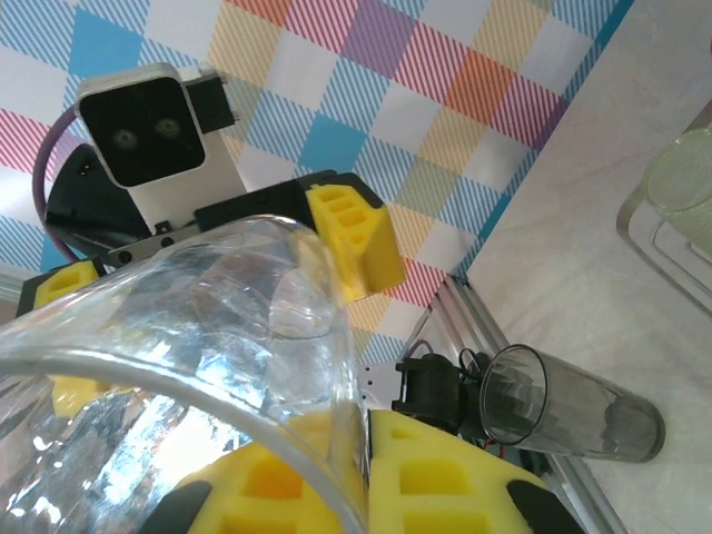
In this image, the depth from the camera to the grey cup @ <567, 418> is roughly 32.8 cm.
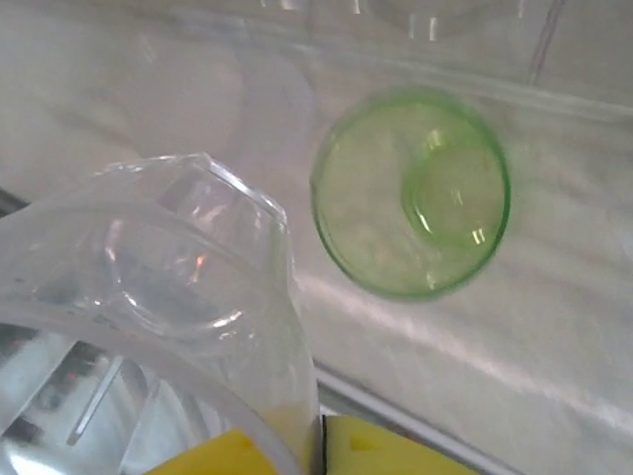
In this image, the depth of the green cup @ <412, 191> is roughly 27.1 cm.
